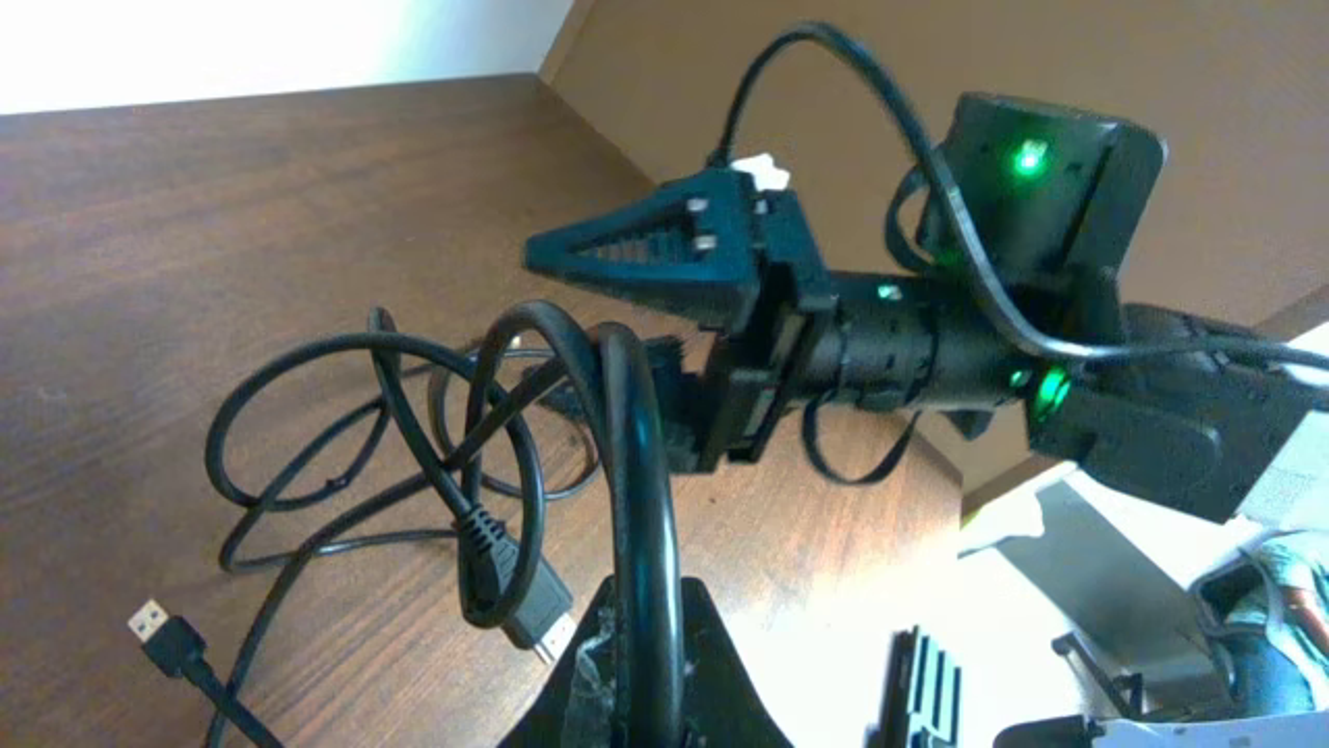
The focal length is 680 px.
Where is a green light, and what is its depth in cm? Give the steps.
Location: (1053, 387)
Edge pixels: (1039, 418), (1063, 369)
Apparent span = sqrt((1063 - 1039)**2 + (418 - 369)**2) = 55 px
Actual span ~ 2.0 cm
Depth = focal length * actual span / apparent span = 680 * 2.0 / 55 = 24.7 cm
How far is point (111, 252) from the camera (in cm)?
41.0
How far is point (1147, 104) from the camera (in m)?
0.683
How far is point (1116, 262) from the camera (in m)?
0.242
